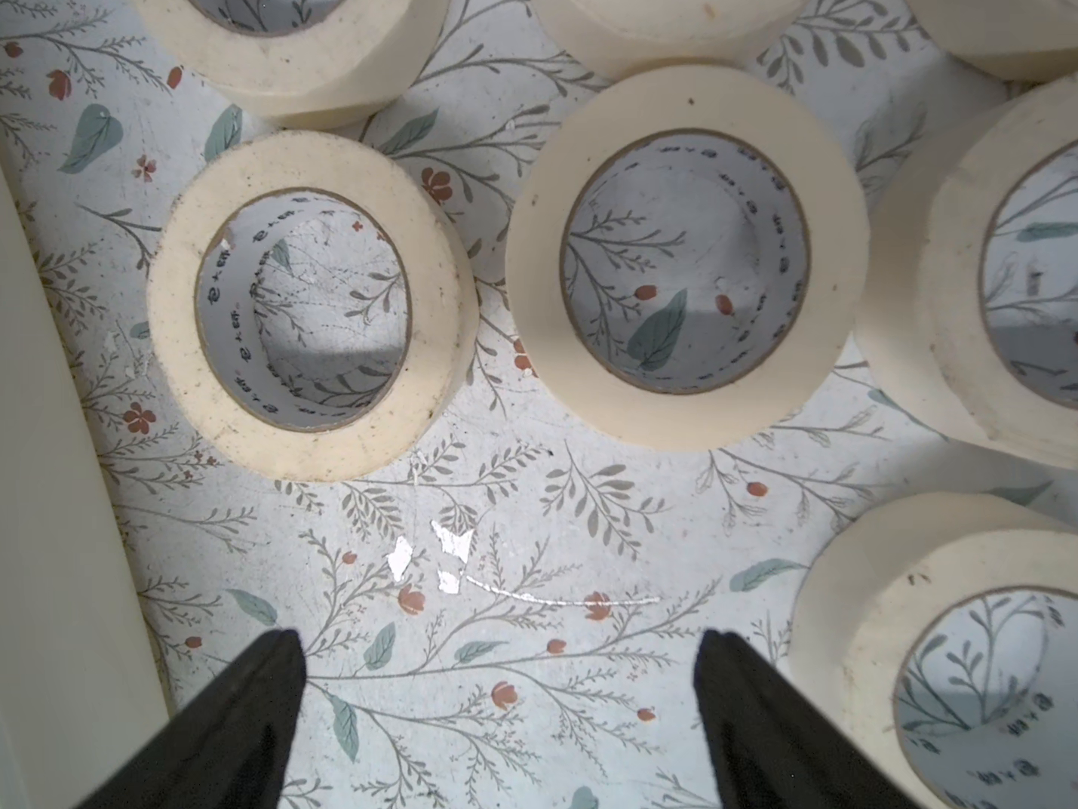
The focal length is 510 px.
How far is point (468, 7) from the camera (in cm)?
20.2
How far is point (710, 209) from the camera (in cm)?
20.1
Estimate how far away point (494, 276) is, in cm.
21.1
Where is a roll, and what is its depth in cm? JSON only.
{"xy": [302, 232], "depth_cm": 21.6}
